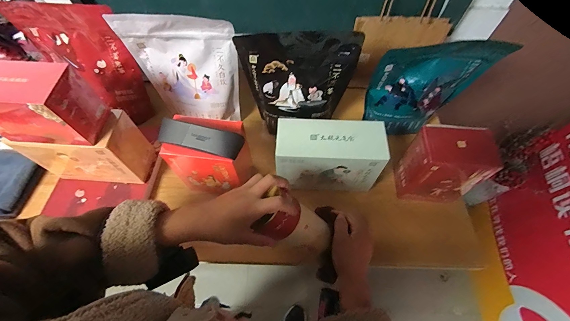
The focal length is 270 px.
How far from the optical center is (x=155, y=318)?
24.8 centimetres

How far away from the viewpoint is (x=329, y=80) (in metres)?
0.531

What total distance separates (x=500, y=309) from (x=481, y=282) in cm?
11.4

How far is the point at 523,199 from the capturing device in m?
1.115

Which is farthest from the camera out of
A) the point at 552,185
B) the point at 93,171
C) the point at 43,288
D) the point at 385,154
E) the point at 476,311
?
the point at 476,311

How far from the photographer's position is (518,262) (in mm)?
1111

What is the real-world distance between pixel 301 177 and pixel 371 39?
392mm

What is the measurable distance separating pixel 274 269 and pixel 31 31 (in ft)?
3.885

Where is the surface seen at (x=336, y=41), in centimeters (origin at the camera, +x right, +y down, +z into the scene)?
(9.0, -20.7, 46.9)

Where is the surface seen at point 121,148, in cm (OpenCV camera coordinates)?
(-31.5, -2.3, 51.6)

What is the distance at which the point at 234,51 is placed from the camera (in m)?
0.540

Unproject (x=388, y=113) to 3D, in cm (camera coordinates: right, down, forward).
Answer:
(23.8, -10.7, 61.8)

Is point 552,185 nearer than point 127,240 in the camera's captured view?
No

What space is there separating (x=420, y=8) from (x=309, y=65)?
0.323 metres

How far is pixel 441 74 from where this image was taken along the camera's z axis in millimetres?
526

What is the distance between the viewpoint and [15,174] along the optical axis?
0.595 metres

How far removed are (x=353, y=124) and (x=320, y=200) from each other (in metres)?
0.200

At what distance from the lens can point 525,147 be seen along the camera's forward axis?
3.479ft

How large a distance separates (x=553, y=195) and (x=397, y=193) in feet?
2.782

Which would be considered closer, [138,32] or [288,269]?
[138,32]

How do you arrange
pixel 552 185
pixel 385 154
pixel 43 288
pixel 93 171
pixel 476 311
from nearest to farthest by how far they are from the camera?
1. pixel 43 288
2. pixel 385 154
3. pixel 93 171
4. pixel 552 185
5. pixel 476 311

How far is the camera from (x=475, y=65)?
51.2 cm

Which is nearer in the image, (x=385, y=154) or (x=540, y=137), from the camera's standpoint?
(x=385, y=154)
